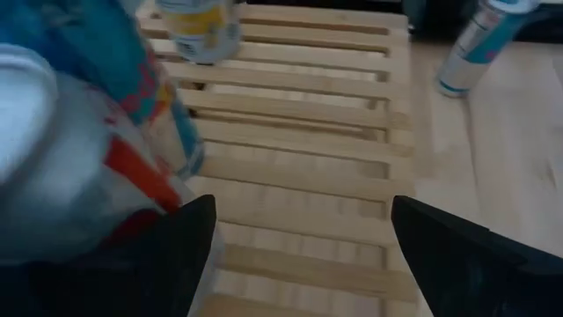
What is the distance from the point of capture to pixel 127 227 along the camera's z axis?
0.077 m

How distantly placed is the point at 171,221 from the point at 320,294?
0.341ft

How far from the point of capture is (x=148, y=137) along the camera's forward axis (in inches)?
5.25

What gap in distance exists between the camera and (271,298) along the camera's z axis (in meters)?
0.150

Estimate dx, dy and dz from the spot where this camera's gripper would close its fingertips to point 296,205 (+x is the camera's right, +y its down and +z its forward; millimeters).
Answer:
(-2, 8, 64)

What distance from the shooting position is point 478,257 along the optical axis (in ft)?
0.220

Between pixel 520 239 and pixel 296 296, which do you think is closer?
pixel 296 296

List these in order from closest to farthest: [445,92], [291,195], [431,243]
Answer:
[431,243] < [291,195] < [445,92]

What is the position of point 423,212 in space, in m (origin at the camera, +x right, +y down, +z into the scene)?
(0.044, 0.016, 0.089)

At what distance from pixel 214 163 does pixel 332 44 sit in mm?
142

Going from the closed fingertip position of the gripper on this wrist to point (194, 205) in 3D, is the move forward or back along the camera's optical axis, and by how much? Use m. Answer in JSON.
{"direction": "back", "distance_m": 0.018}

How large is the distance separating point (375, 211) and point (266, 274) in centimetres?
7.3

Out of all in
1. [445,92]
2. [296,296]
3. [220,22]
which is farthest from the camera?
[445,92]

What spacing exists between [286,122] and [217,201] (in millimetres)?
72

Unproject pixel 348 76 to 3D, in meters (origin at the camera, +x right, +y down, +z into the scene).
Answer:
(0.051, -0.066, 0.223)

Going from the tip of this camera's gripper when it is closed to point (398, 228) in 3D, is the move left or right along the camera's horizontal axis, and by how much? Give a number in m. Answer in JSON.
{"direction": "right", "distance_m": 0.032}

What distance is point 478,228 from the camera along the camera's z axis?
7.8 centimetres

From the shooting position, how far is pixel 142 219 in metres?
0.081

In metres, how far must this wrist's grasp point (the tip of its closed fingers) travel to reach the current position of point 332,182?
0.072

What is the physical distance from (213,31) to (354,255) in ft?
0.582

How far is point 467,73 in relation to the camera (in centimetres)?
37.3

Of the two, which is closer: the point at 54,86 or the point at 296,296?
the point at 54,86

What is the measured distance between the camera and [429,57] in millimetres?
452

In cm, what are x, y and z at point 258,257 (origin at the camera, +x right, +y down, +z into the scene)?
(-1.4, 5.4, 16.0)

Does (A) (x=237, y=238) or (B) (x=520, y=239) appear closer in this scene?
(A) (x=237, y=238)

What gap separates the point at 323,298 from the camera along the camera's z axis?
5.89 inches

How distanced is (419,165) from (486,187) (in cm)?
8.1
